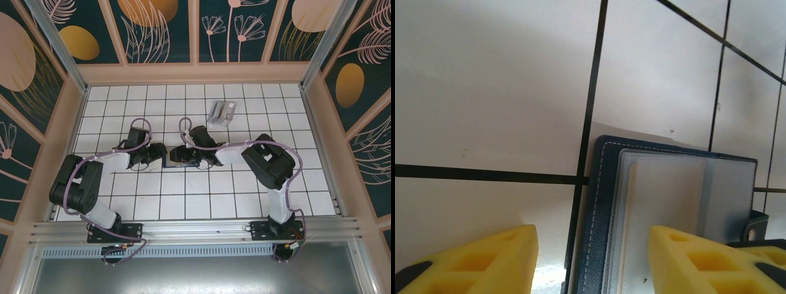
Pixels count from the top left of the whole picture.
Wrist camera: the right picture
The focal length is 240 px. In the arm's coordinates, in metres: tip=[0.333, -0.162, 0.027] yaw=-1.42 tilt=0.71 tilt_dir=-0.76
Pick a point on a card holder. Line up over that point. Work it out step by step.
Card holder: pixel (669, 214)
Going straight down, the gripper lands at: (570, 222)
Gap right in the image ≈ 0.053 m
Gap up in the image ≈ -0.003 m
Image right, in the arm's axes = (cos(yaw), sin(yaw)) = (cos(-1.42), sin(-1.42)) = (0.150, -0.989)
Image up, in the arm's axes = (-sin(yaw), cos(yaw)) = (0.989, 0.150)
Move = gap right · image right + gap up · image up = 0.053 · (0.150, -0.989) + (-0.003) · (0.989, 0.150) = (0.005, -0.053) m
New position = tip + move = (0.333, -0.162) + (0.005, -0.053) = (0.338, -0.215) m
Distance to move = √(0.005² + (-0.053)²) = 0.053 m
Lined up already (within 0.02 m)? 0.053 ≥ 0.02, so no
